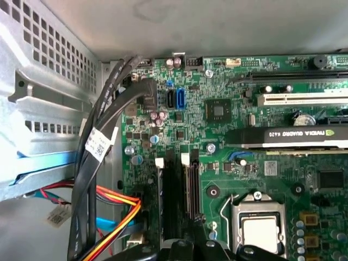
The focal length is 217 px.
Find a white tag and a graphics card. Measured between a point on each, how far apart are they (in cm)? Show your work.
White tag: at (100, 142), depth ~ 12.0 cm
Graphics card: at (288, 136), depth ~ 11.9 cm
Difference in the image plane ~ 10.5 cm
Depth difference = 12.0 - 11.9 = 0.1 cm
Straight-line distance = sqrt(difference in the image plane**2 + depth difference**2) = sqrt(10.5**2 + 0.1**2) = 10.5 cm
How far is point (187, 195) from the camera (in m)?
0.175
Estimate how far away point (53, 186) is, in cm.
13.4
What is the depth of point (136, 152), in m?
0.188
